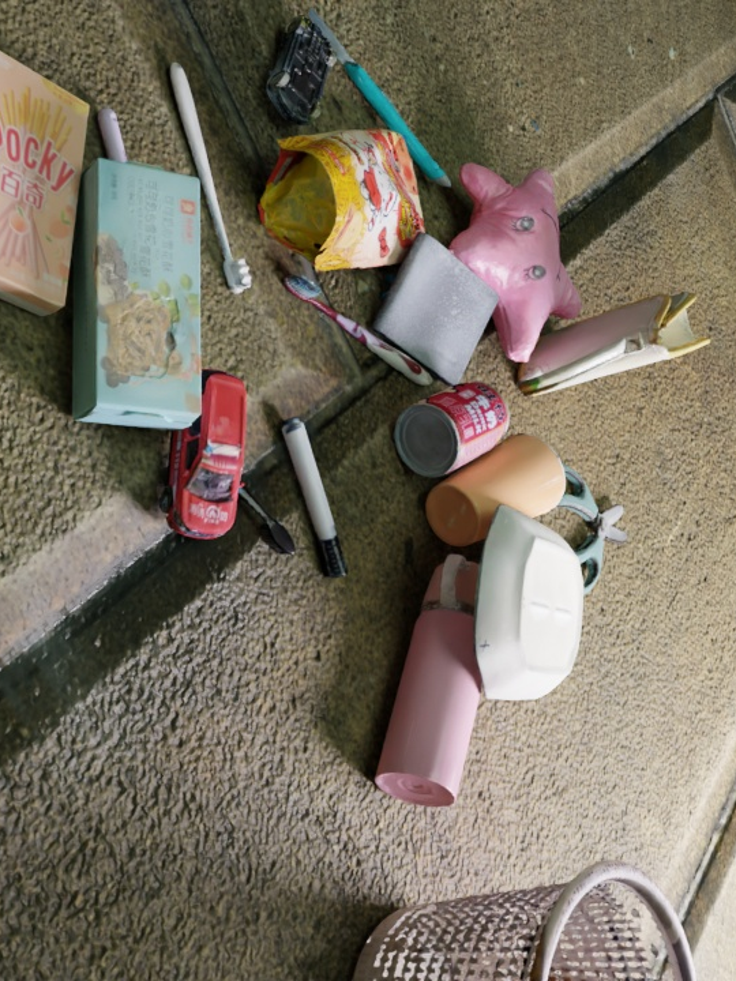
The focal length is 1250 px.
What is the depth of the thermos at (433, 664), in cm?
100.9
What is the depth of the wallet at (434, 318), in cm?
111.5
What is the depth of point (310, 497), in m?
0.967
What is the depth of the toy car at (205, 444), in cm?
87.2
